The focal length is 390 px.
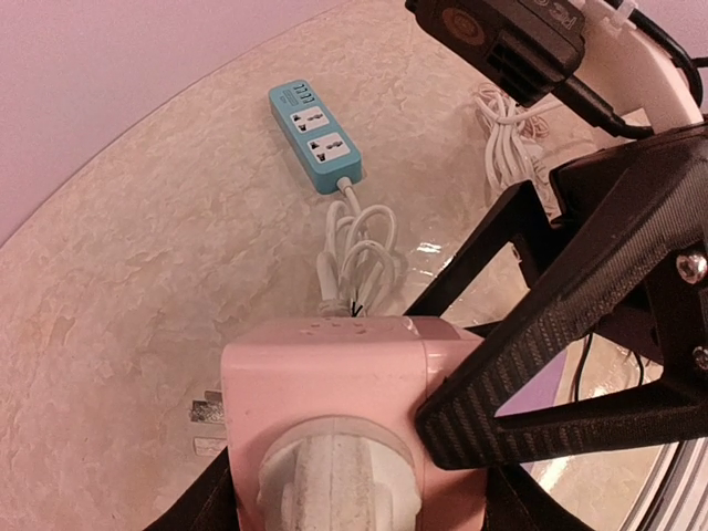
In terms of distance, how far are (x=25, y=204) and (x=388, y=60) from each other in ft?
1.74

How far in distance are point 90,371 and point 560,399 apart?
0.42 meters

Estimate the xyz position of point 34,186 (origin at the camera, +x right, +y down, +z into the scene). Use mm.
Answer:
(-410, -102, 376)

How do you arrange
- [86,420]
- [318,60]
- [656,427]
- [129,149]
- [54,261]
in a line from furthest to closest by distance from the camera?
[318,60] → [129,149] → [54,261] → [86,420] → [656,427]

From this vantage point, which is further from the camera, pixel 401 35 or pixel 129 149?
pixel 401 35

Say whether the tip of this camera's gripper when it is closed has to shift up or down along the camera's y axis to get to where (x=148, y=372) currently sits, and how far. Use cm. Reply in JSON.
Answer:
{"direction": "down", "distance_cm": 4.1}

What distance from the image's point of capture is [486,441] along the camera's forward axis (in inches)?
2.78

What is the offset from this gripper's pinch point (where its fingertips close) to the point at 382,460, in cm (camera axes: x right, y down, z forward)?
(0.4, -1.5, -2.9)

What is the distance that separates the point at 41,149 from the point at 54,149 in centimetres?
1.9

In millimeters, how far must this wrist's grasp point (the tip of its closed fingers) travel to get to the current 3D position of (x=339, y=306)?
232

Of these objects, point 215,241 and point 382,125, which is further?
point 382,125

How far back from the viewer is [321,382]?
0.07m

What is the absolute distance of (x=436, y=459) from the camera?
0.07 meters

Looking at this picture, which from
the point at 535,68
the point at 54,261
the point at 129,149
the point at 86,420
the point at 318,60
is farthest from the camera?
the point at 318,60

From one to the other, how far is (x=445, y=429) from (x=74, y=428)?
355mm

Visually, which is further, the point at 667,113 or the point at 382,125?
the point at 382,125

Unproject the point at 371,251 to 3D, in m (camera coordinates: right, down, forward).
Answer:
(0.014, -0.013, 0.350)

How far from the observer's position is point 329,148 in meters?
0.37

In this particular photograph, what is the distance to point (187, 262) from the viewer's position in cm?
34.8

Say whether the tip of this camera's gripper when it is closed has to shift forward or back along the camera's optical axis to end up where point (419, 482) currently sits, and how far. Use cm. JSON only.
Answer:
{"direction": "back", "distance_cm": 1.8}

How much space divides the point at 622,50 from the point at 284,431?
130 millimetres

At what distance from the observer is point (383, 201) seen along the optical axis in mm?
376

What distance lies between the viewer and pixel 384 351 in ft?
0.26

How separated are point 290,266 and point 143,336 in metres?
0.15

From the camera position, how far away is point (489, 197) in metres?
0.38

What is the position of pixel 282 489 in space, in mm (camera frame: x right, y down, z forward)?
(-13, 42, 64)

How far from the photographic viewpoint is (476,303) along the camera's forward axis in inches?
12.78
